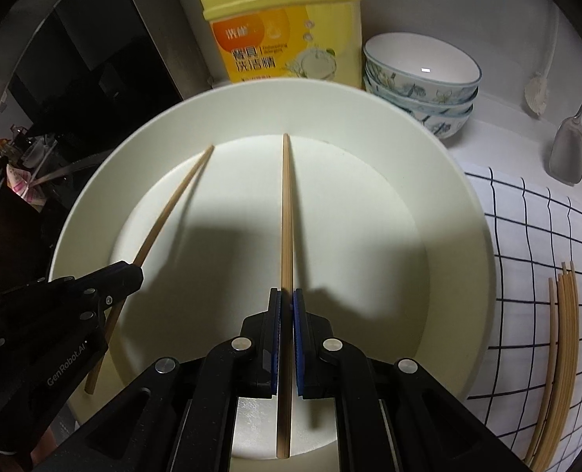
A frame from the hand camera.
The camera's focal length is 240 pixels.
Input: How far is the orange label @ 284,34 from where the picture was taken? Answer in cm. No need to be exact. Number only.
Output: 15
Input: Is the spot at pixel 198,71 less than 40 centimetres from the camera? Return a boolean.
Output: True
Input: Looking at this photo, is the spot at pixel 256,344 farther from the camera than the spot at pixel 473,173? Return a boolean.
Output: False
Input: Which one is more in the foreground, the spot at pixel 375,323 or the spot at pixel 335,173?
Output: spot at pixel 375,323
